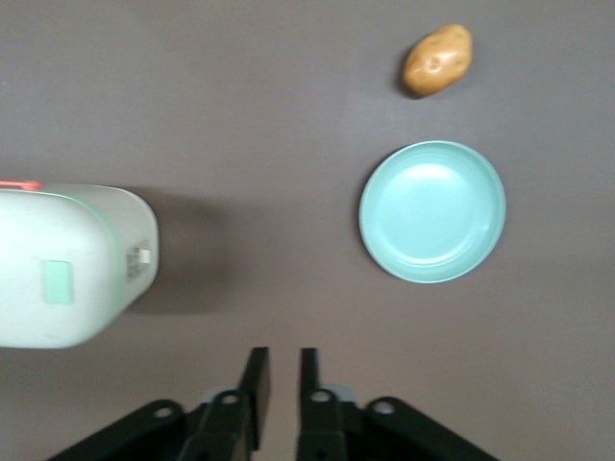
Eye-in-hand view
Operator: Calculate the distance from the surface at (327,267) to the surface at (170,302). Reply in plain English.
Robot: About 24 centimeters.
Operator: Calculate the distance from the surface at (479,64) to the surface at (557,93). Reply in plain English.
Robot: About 12 centimeters.
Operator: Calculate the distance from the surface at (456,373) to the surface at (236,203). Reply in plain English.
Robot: About 43 centimeters.
